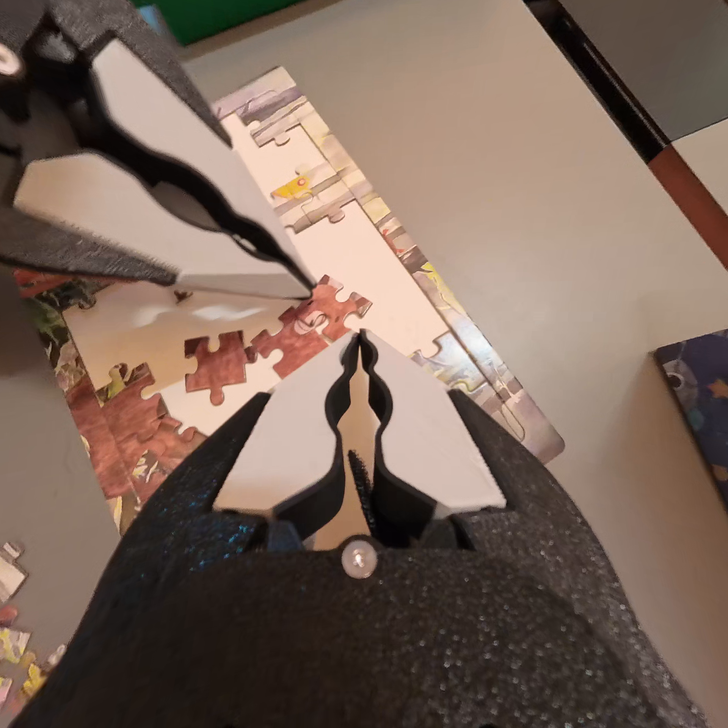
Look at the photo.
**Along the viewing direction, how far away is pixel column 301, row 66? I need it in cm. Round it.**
Looks like 21 cm.

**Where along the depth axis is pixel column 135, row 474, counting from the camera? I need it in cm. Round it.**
16 cm, roughly.

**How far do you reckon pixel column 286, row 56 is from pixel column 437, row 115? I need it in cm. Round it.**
Approximately 12 cm.

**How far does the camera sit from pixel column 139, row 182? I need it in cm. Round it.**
Maybe 10 cm.

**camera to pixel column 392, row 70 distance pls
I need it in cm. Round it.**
Depth: 21 cm.

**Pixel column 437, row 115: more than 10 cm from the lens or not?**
Yes.

